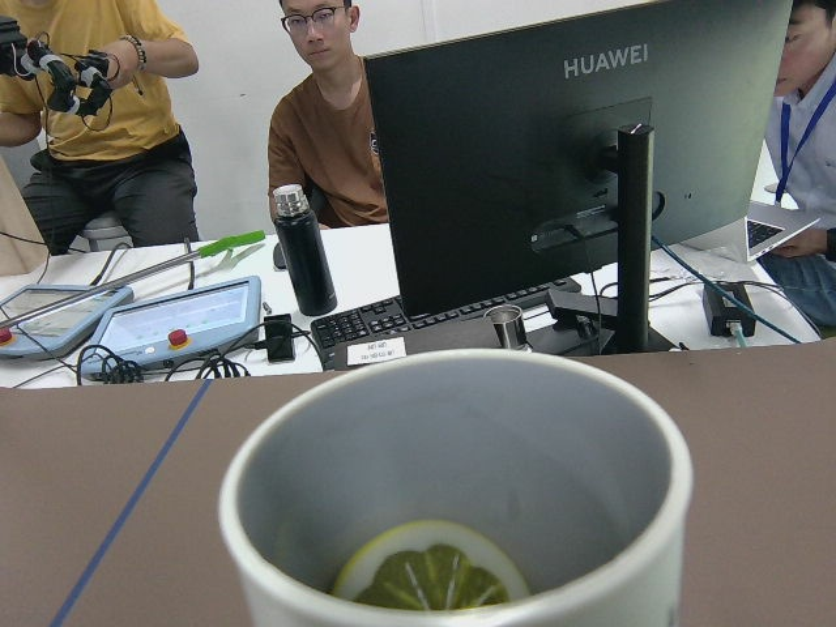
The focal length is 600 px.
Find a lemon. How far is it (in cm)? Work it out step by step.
Location: (422, 564)
Edge pixels: (345, 565), (514, 565)
Size in pixels = 514 - 345 = 169 px
True size ≈ 4.5 cm
Distance = focal length * true size / size in pixels = 600 * 4.5 / 169 = 16.0 cm
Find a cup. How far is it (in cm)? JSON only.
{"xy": [538, 451], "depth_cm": 15.8}
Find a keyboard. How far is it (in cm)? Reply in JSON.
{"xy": [384, 316], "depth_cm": 101.0}
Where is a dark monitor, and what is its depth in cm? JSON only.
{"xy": [498, 123], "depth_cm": 66.6}
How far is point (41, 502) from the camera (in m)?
0.625
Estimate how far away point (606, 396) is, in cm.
14.3
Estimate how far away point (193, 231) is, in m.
1.723
